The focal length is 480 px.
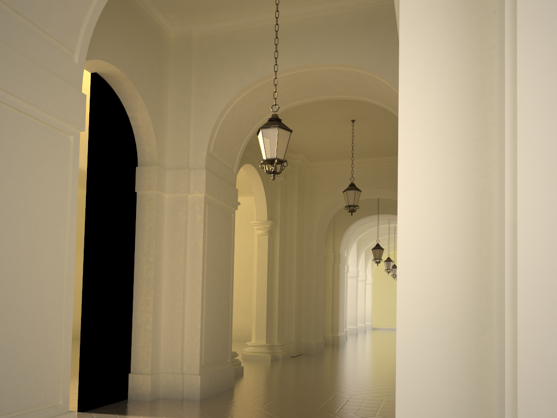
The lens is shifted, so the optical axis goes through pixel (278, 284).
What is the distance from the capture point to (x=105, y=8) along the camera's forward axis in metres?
6.87

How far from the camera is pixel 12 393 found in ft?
14.9

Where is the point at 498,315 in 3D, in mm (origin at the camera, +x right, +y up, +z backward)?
(1202, -166, -2602)

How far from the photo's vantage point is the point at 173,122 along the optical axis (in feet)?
27.9

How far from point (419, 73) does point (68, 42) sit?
4.08 metres

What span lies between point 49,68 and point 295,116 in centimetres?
830

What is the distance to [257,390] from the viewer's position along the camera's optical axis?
9.20m

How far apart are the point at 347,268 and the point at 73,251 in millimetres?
21404

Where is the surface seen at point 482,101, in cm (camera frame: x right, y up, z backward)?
(120, 107, -279)

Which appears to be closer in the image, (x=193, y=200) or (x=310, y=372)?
(x=193, y=200)

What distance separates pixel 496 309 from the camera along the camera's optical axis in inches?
106

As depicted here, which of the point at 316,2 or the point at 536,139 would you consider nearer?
the point at 536,139

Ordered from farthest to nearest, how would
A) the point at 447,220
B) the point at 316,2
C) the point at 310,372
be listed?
the point at 310,372 > the point at 316,2 > the point at 447,220

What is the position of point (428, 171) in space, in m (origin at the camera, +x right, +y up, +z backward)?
(0.90, 0.68, -2.86)

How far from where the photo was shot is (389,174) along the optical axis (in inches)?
622

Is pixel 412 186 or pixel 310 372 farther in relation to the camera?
pixel 310 372

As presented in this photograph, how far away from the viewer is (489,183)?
2759mm

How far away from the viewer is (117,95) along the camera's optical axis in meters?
7.77

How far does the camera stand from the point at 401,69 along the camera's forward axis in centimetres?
294

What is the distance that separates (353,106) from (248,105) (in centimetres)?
401

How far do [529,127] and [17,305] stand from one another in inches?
177

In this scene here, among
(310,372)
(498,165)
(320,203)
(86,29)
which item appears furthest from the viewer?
(320,203)

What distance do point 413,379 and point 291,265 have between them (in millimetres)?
12857
